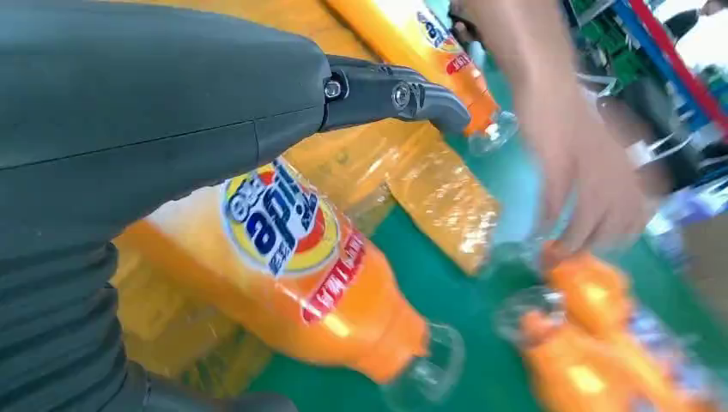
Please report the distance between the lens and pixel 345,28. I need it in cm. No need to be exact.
Roughly 40 cm from the viewpoint.
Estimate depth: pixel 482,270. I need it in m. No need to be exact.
I'd say 0.36 m.
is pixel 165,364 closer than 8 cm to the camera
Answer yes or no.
No
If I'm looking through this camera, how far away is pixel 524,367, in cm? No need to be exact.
The depth is 33 cm.
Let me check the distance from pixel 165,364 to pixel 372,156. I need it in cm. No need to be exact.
23 cm
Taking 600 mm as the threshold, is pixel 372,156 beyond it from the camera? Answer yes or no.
No
